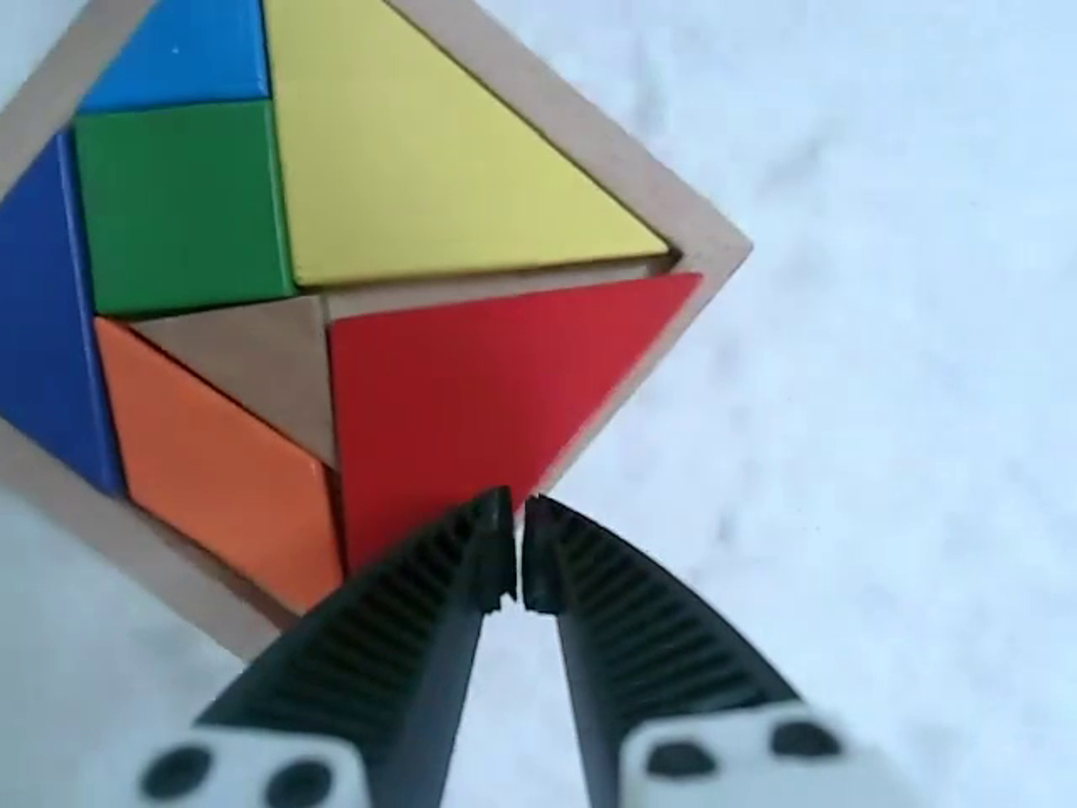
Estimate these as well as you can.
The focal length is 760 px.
<question>The arm must reach the yellow triangle at column 416, row 175, starting from the green square at column 180, row 180; which direction across the image is that, right or left?</question>
<answer>right</answer>
<question>Does nudging the green square at column 180, row 180 on its right side, as the camera sees it, move it farther or closer, relative to the yellow triangle at column 416, row 175?</question>
<answer>farther</answer>
